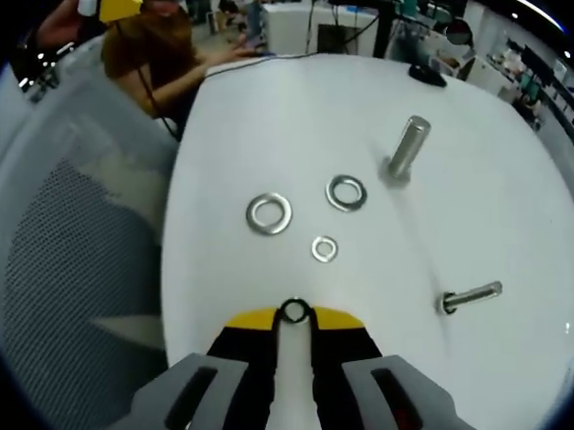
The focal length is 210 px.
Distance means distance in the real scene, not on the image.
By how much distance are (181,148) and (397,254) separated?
245 millimetres

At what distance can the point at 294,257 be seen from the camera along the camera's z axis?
0.147m

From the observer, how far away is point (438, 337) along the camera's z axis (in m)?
0.107

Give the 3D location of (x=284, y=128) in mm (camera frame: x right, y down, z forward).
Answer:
(-3, -96, 217)

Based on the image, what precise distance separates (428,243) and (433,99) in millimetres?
309

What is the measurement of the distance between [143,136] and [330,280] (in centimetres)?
24.4

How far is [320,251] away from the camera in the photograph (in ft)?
0.486

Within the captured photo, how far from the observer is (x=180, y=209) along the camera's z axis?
0.172 meters

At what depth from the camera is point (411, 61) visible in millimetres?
1264

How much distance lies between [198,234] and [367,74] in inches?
15.11

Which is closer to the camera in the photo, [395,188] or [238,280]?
[238,280]

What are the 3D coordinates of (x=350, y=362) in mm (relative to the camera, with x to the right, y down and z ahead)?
(22, 51, 57)

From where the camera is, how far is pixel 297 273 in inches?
5.55

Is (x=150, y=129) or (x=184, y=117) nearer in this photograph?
(x=150, y=129)

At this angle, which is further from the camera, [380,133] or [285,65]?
[285,65]

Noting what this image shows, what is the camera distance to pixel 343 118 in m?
0.225

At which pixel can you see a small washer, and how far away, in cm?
(295, 310), 12.6 cm

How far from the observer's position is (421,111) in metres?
0.245
